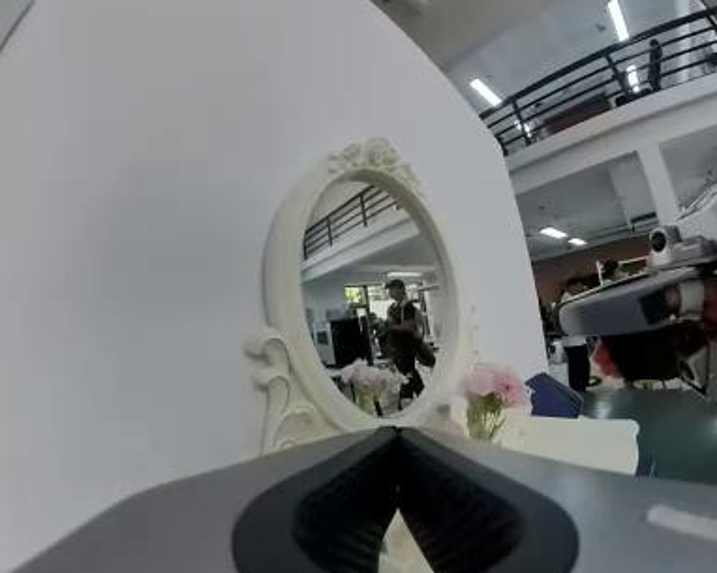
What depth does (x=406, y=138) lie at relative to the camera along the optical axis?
820mm

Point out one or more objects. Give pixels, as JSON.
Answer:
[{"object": "oval mirror", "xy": [370, 290]}]

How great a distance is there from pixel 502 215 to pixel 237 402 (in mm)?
1230

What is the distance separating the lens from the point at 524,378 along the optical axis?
3.333ft

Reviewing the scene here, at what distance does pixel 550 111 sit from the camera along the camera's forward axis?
2.650 meters

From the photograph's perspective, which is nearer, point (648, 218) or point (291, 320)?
point (291, 320)

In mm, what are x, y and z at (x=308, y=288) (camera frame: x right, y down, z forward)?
(-94, 3, 535)

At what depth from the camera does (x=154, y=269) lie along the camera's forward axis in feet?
1.312

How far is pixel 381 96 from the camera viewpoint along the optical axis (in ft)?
2.610

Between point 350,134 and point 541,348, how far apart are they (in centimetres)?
126.5

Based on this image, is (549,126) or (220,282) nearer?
(220,282)

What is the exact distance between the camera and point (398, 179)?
690 mm

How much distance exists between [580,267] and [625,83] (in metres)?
4.677

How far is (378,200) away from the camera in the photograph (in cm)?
72.1

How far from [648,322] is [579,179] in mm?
3866

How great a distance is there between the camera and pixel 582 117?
237.3cm

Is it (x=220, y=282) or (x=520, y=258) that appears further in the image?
(x=520, y=258)

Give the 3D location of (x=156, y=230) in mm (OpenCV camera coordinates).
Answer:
(-323, -90, 409)
